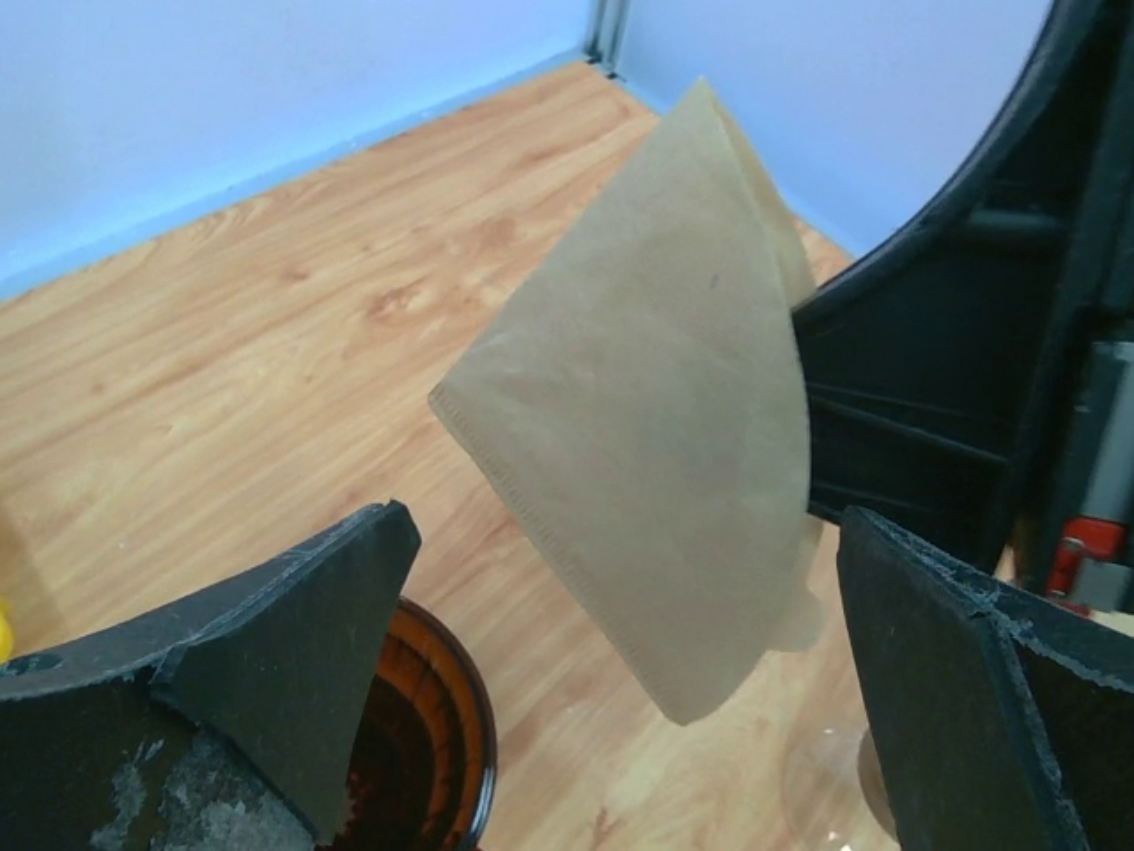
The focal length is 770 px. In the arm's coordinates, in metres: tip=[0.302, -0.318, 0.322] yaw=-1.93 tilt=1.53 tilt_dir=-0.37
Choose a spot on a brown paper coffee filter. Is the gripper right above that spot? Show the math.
Brown paper coffee filter: at (622, 403)
Going straight down, the gripper lands at: (590, 594)
Offset right in the picture ≈ 0.000 m
Offset up in the picture ≈ 0.025 m
Picture right, in the arm's axes = (cos(yaw), sin(yaw)) = (cos(-1.93), sin(-1.93)) = (-0.352, -0.936)
Picture up, in the arm's axes = (-sin(yaw), cos(yaw)) = (0.936, -0.352)
Move = offset right × picture right + offset up × picture up = 0.000 × (-0.352, -0.936) + 0.025 × (0.936, -0.352) = (0.023, -0.009) m
New position = tip + move = (0.302, -0.318) + (0.023, -0.009) = (0.325, -0.327) m
Length of the move = √(0.023² + (-0.009)²) = 0.025 m
Lined up (within 0.02 m)? 0.025 ≥ 0.02, so no
